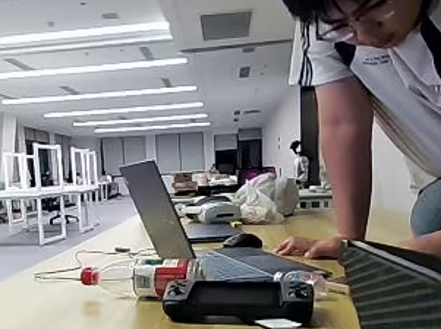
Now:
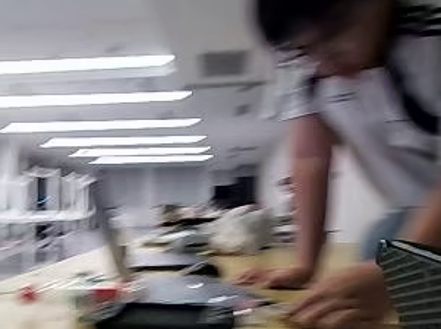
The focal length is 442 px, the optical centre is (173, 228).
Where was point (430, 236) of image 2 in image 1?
out of view
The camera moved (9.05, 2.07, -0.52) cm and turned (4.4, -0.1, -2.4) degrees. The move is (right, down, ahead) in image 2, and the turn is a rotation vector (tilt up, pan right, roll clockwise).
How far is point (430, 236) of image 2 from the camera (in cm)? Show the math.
In image 1: out of view, so can't triangulate
Depth ~ 67.3 cm
